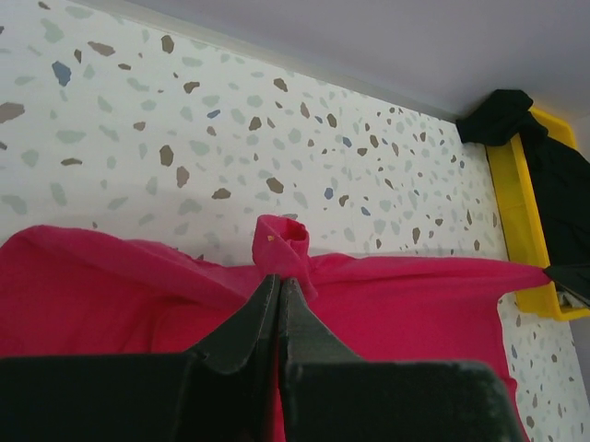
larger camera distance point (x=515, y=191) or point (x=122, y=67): point (x=515, y=191)
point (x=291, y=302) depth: 11.0 cm
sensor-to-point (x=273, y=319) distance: 10.2 cm
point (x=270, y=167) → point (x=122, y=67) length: 16.5 cm
